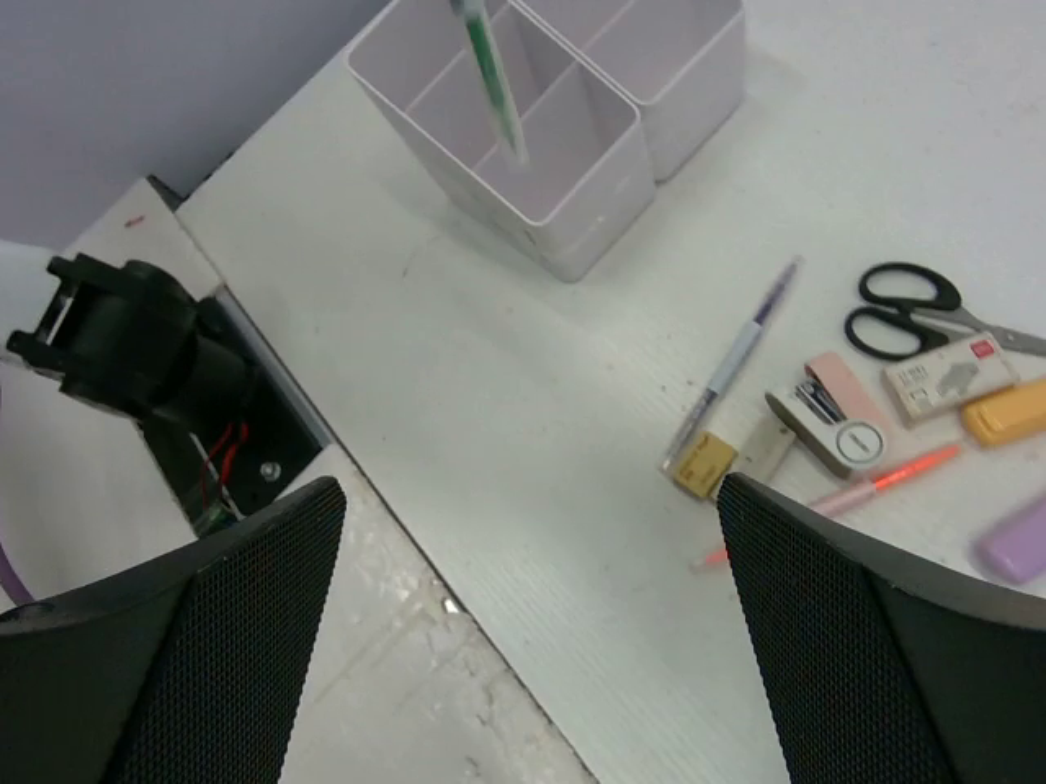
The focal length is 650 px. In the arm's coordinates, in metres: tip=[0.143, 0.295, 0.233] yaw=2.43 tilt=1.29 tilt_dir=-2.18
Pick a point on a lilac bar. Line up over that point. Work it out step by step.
Lilac bar: at (1020, 541)
Spot straight below the gripper: (676, 587)
Offset right in the picture ≈ 0.158 m
Offset up in the picture ≈ 0.012 m
Picture right, in the arm's axes = (cos(yaw), sin(yaw)) = (cos(2.43), sin(2.43)) = (-0.757, 0.653)
Picture up, in the arm's axes = (-sin(yaw), cos(yaw)) = (-0.653, -0.757)
Move = offset right × picture right + offset up × picture up = 0.158 × (-0.757, 0.653) + 0.012 × (-0.653, -0.757) = (-0.127, 0.094) m
Target = tip + move = (0.143, 0.295) + (-0.127, 0.094) = (0.016, 0.389) m
Distance to move = √((-0.127)² + 0.094²) = 0.158 m
Lined up already (within 0.02 m)? 0.158 ≥ 0.02, so no
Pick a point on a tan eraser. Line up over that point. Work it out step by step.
Tan eraser: at (706, 464)
Spot straight below the gripper: (676, 587)
Offset right in the picture ≈ 0.023 m
Offset up in the picture ≈ 0.062 m
Picture right, in the arm's axes = (cos(yaw), sin(yaw)) = (cos(2.43), sin(2.43)) = (-0.757, 0.653)
Picture up, in the arm's axes = (-sin(yaw), cos(yaw)) = (-0.653, -0.757)
Move = offset right × picture right + offset up × picture up = 0.023 × (-0.757, 0.653) + 0.062 × (-0.653, -0.757) = (-0.058, -0.032) m
Target = tip + move = (0.143, 0.295) + (-0.058, -0.032) = (0.085, 0.263) m
Distance to move = √((-0.058)² + (-0.032)²) = 0.066 m
Lined up already (within 0.02 m)? 0.066 ≥ 0.02, so no
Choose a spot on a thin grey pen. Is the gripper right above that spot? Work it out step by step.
Thin grey pen: at (736, 356)
Spot straight below the gripper: (676, 587)
Offset right in the picture ≈ 0.046 m
Offset up in the picture ≈ 0.126 m
Picture right, in the arm's axes = (cos(yaw), sin(yaw)) = (cos(2.43), sin(2.43)) = (-0.757, 0.653)
Picture up, in the arm's axes = (-sin(yaw), cos(yaw)) = (-0.653, -0.757)
Move = offset right × picture right + offset up × picture up = 0.046 × (-0.757, 0.653) + 0.126 × (-0.653, -0.757) = (-0.117, -0.065) m
Target = tip + move = (0.143, 0.295) + (-0.117, -0.065) = (0.026, 0.230) m
Distance to move = √((-0.117)² + (-0.065)²) = 0.134 m
Lined up (within 0.02 m)? 0.134 ≥ 0.02, so no
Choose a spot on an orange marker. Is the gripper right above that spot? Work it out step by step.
Orange marker: at (1005, 409)
Spot straight below the gripper: (676, 587)
Offset right in the picture ≈ 0.166 m
Offset up in the picture ≈ 0.073 m
Picture right, in the arm's axes = (cos(yaw), sin(yaw)) = (cos(2.43), sin(2.43)) = (-0.757, 0.653)
Picture up, in the arm's axes = (-sin(yaw), cos(yaw)) = (-0.653, -0.757)
Move = offset right × picture right + offset up × picture up = 0.166 × (-0.757, 0.653) + 0.073 × (-0.653, -0.757) = (-0.173, 0.053) m
Target = tip + move = (0.143, 0.295) + (-0.173, 0.053) = (-0.030, 0.348) m
Distance to move = √((-0.173)² + 0.053²) = 0.181 m
Lined up (within 0.02 m)? 0.181 ≥ 0.02, so no
